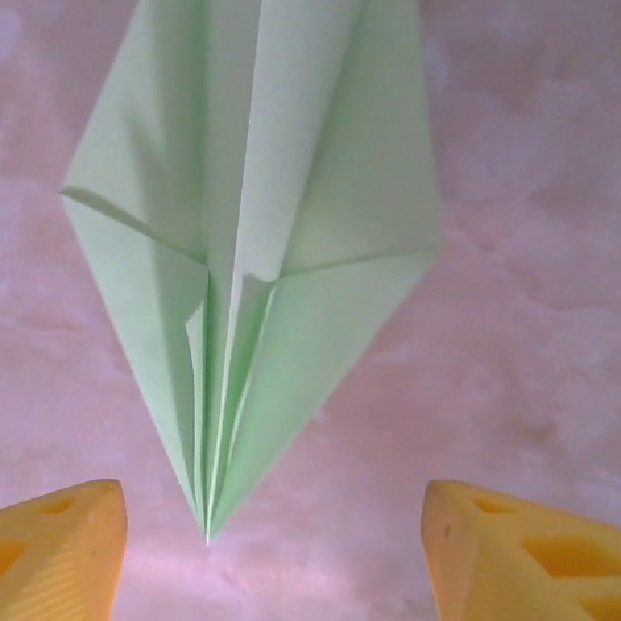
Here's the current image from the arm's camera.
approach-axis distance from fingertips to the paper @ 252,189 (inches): 4.0
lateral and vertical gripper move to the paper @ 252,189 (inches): left: 0.3 / up: 1.3
